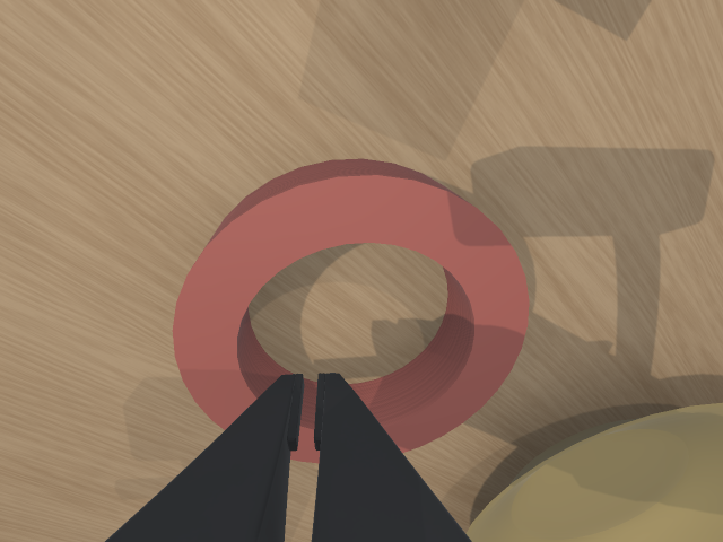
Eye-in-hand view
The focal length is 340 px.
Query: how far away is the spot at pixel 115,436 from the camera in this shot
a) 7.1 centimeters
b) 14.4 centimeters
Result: b
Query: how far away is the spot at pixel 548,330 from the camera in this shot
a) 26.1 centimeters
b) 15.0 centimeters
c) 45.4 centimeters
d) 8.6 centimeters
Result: b
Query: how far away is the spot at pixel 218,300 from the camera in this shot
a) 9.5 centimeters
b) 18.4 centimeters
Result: a
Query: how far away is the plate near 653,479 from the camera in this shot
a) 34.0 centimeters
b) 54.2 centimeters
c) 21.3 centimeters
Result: c
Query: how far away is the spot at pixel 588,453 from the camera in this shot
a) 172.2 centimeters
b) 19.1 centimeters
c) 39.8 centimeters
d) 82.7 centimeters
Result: b
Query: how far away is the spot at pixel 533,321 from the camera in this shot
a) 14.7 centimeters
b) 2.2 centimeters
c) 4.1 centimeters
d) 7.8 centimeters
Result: a
